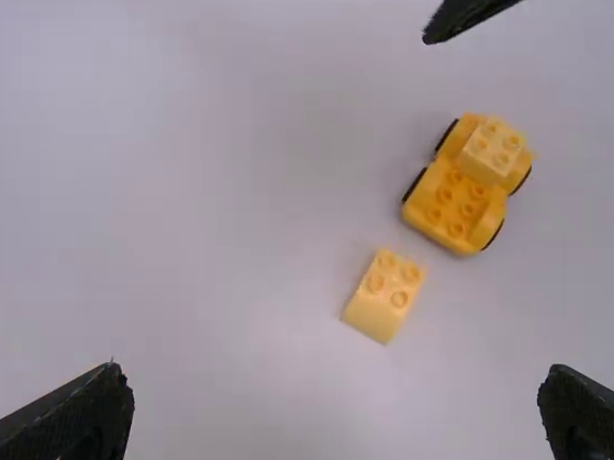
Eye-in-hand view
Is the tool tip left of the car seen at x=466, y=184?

yep

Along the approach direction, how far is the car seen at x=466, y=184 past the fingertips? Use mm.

approx. 195 millimetres

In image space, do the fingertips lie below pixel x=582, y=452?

nope

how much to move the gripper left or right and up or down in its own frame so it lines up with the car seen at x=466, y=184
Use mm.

right: 88 millimetres / down: 21 millimetres

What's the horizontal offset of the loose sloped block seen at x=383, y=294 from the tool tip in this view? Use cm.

right: 3.0 centimetres

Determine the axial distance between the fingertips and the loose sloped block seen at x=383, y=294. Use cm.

approx. 13.5 centimetres

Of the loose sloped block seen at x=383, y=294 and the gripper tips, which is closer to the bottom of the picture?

the gripper tips

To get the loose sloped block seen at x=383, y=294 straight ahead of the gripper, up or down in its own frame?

down

